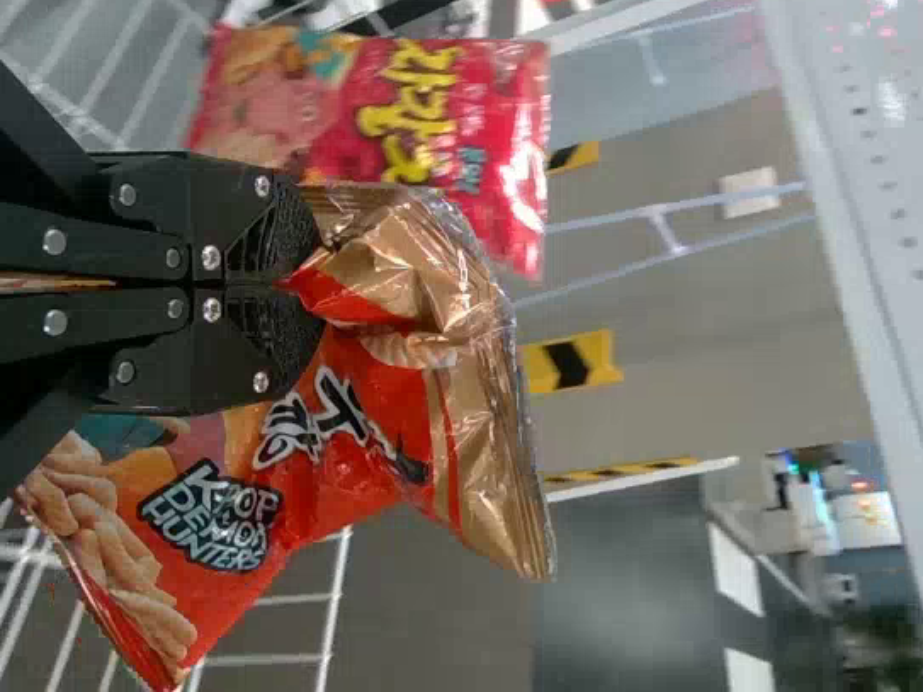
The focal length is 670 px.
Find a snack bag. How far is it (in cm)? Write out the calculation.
Pixel: (447, 114)
Opposite edges: (189, 138), (545, 160)
Size in the image = sqrt((545 - 189)**2 + (160 - 138)**2) = 357 px
Real size ~ 21.3 cm
Distance from the camera = focal length * real size / size in the image = 670 * 21.3 / 357 = 40.0 cm
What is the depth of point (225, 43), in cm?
42.8
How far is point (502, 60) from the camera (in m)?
0.43
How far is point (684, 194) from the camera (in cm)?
166.1
